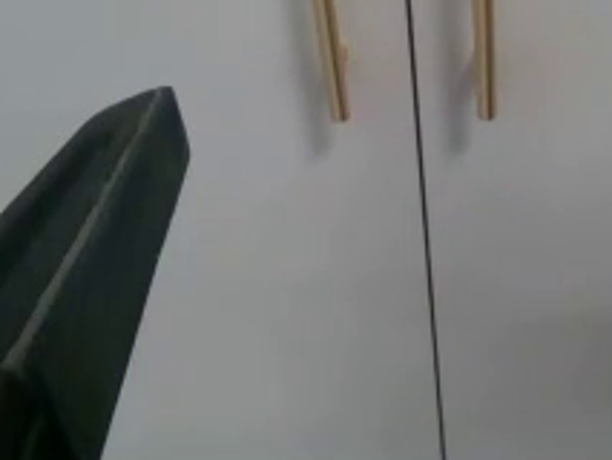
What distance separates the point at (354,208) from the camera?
58.4 centimeters.
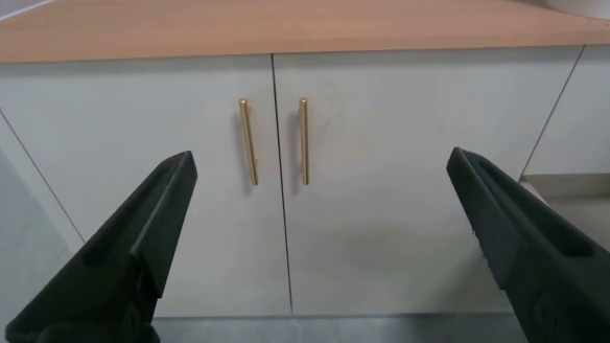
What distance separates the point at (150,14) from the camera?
51.7 centimeters.
